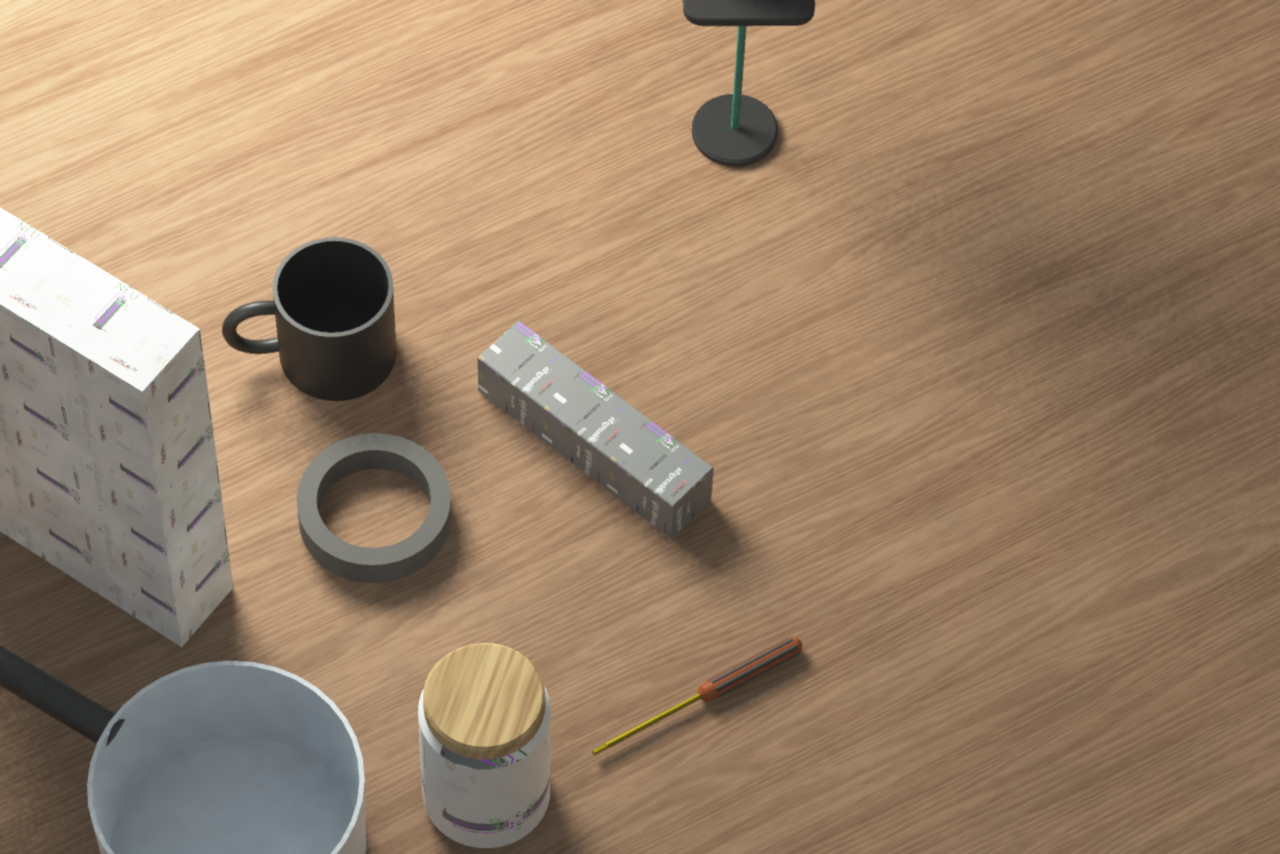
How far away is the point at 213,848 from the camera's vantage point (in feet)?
8.22

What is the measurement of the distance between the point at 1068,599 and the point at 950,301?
0.25m

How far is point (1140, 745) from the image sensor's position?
256.5 cm

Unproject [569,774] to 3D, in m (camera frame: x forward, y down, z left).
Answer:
(2.545, 0.224, 0.045)

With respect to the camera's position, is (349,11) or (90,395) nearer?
(90,395)

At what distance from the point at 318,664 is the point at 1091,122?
69.8 cm

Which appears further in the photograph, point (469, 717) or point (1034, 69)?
point (1034, 69)

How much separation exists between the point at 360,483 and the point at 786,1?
0.43m

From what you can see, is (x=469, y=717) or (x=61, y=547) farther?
(x=61, y=547)

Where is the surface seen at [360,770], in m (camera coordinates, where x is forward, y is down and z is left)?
(2.437, 0.212, 0.172)

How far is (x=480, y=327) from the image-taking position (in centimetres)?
272.7

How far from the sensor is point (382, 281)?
2.68 metres

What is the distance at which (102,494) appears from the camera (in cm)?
247.8

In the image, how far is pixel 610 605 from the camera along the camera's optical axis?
2.61 meters

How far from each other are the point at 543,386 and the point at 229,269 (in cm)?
25.5

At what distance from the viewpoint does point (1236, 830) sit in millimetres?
2534

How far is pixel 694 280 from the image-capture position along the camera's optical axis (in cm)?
275.2
